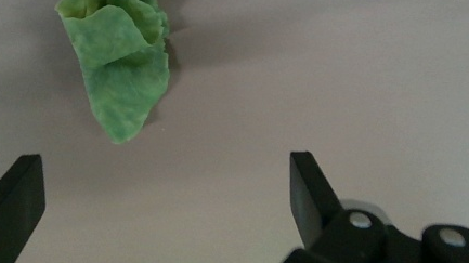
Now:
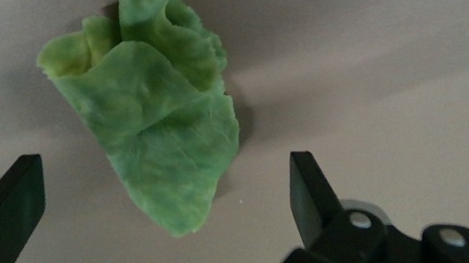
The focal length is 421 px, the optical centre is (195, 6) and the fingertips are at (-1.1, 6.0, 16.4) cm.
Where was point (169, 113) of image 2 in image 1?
[127, 54]
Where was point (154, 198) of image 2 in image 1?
[106, 112]
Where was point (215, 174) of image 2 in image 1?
[148, 104]
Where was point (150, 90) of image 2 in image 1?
[119, 37]
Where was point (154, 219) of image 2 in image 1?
[104, 126]
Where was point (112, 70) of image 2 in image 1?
[99, 20]
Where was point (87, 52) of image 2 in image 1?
[84, 8]
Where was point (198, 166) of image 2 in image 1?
[139, 95]
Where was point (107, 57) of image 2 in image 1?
[98, 12]
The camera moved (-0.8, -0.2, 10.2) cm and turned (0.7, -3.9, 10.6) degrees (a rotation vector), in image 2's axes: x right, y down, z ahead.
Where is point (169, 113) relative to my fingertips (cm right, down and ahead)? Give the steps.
In image 1: (127, 54)
Lens distortion: small
With the camera's turn undone = (127, 54) rotated by (-0.7, 3.9, -10.6) degrees = (166, 68)
Shift in y = 68 - 113 = -45 px
Pixels from centre = 68 - 6 = 62 px
Depth = (focal length * move down - pixels from centre * move ahead) / shift = (421 * (-0.2) - 62 * 10.2) / (-45) = (-84.2 - 632.4) / (-45) = -716.6 / (-45) = 15.9 cm
Right of the camera = (x - centre x) * depth / focal length = (169 - 195) * 15.9 / 421 = -1.0 cm
Down from the camera = (y - centre y) * depth / focal length = (113 - 6) * 15.9 / 421 = 4.0 cm
Offset = (right, down, depth) - fingertips = (-1.0, 4.0, 15.9) - (-1.1, 6.0, 16.4) = (0.1, -2.0, -0.5) cm
Between the fingers? no
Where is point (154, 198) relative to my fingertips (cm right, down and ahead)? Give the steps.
In image 1: (106, 112)
Lens distortion: small
With the camera's turn undone = (106, 112) rotated by (-0.7, 3.9, -10.6) degrees = (156, 128)
Shift in y = 128 - 198 = -70 px
Pixels from centre = 128 - 6 = 122 px
Depth = (focal length * move down - pixels from centre * move ahead) / shift = (421 * (-0.2) - 122 * 10.2) / (-70) = (-84.2 - 1244.4) / (-70) = -1328.6 / (-70) = 19.0 cm
Right of the camera = (x - centre x) * depth / focal length = (154 - 195) * 19.0 / 421 = -1.9 cm
Down from the camera = (y - centre y) * depth / focal length = (198 - 6) * 19.0 / 421 = 8.7 cm
Offset = (right, down, depth) - fingertips = (-1.9, 8.7, 19.0) - (-1.1, 6.0, 16.4) = (-0.8, 2.7, 2.6) cm
Between the fingers? no
